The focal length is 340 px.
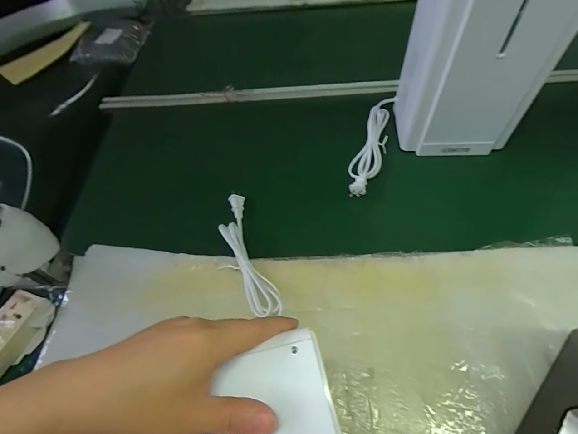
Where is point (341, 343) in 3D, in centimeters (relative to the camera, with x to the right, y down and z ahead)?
(7.0, 16.8, 44.5)

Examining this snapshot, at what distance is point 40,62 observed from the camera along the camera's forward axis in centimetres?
86.0

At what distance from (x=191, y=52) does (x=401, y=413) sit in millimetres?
1051

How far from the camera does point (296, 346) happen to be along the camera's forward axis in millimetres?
257

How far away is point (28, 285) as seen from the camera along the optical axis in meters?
0.533

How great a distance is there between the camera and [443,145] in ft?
2.032

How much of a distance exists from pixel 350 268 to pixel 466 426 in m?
0.229

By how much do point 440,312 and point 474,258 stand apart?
4.18 inches

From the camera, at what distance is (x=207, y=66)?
39.89 inches

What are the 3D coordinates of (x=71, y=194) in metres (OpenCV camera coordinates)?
(-0.485, -0.050, 0.749)

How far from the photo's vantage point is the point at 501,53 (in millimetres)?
474

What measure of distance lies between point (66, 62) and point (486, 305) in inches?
41.62

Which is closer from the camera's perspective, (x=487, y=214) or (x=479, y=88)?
(x=479, y=88)

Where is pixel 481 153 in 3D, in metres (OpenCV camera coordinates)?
(0.363, -0.120, 0.633)

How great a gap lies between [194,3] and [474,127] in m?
0.898

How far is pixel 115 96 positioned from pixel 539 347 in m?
0.970

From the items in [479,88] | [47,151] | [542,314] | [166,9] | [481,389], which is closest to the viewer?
[481,389]

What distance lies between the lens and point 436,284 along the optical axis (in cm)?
47.5

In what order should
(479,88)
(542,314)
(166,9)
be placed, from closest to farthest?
(542,314)
(479,88)
(166,9)

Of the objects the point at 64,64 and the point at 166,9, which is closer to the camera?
the point at 64,64

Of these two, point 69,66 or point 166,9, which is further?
point 166,9

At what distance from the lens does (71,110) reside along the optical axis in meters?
0.729

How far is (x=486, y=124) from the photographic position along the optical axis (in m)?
0.575
